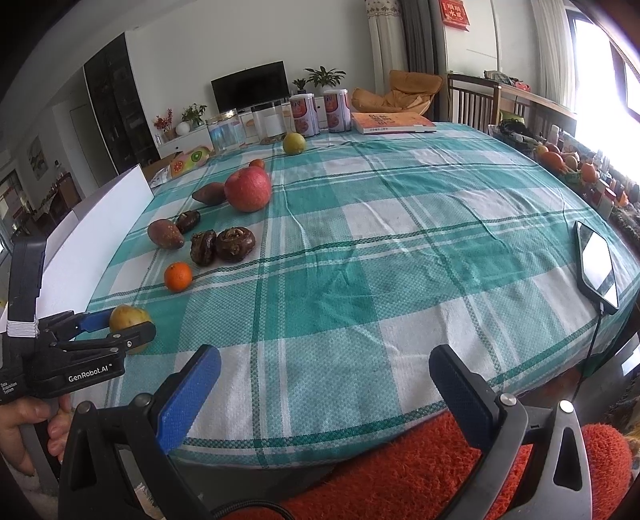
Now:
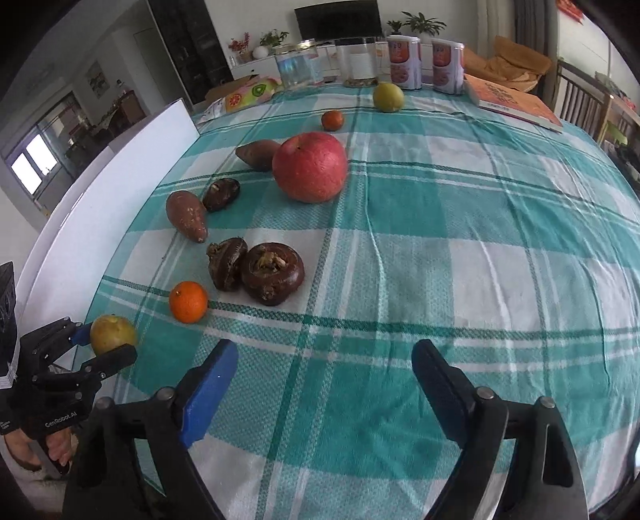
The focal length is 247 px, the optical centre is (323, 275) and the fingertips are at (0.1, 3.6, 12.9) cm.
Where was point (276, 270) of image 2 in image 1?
[238, 236]
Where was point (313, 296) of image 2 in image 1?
[263, 249]
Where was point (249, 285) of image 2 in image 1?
[222, 249]
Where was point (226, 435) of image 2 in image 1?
[218, 342]
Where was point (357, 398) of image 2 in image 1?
[303, 286]
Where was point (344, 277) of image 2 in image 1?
[279, 237]
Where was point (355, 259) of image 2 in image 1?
[284, 228]
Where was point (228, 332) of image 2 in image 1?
[210, 284]
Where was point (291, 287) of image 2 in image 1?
[249, 246]
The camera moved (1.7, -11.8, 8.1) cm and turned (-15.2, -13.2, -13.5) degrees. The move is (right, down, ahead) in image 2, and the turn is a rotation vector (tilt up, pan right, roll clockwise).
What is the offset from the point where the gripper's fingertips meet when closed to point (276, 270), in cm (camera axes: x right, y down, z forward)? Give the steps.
Same point in image 1: (238, 236)
Lens distortion: small
Corrected for the turn = (238, 236) rotated by (15.2, 13.2, 13.5) degrees = (313, 155)
Disparity in y = 155 - 270 = -115 px
Pixels from centre = 155 - 275 = -120 px
Depth = (focal length * move down - pixels from centre * move ahead) / disparity = (247 * (-11.8) - (-120) * 8.1) / (-115) = (-2914.6 - (-972)) / (-115) = -1942.6 / (-115) = 16.9 cm
Right of the camera = (x - centre x) * depth / focal length = (276 - 323) * 16.9 / 247 = -3.2 cm
Down from the camera = (y - centre y) * depth / focal length = (270 - 275) * 16.9 / 247 = -0.3 cm
Offset = (right, down, depth) - fingertips = (-3.2, -0.3, 16.9) - (0.1, 3.6, 12.9) = (-3.3, -3.9, 4.0) cm
Between the fingers? no
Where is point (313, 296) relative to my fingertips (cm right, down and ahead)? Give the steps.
Same point in image 1: (263, 249)
Lens distortion: small
Corrected for the turn = (263, 249) rotated by (15.2, 13.2, 13.5) degrees = (335, 174)
Disparity in y = 174 - 296 = -122 px
Pixels from centre = 174 - 275 = -101 px
Depth = (focal length * move down - pixels from centre * move ahead) / disparity = (247 * (-11.8) - (-101) * 8.1) / (-122) = (-2914.6 - (-818.1)) / (-122) = -2096.5 / (-122) = 17.2 cm
Right of the camera = (x - centre x) * depth / focal length = (313 - 323) * 17.2 / 247 = -0.7 cm
Down from the camera = (y - centre y) * depth / focal length = (296 - 275) * 17.2 / 247 = 1.5 cm
Offset = (right, down, depth) - fingertips = (-0.7, 1.5, 17.2) - (0.1, 3.6, 12.9) = (-0.8, -2.1, 4.3) cm
Between the fingers? no
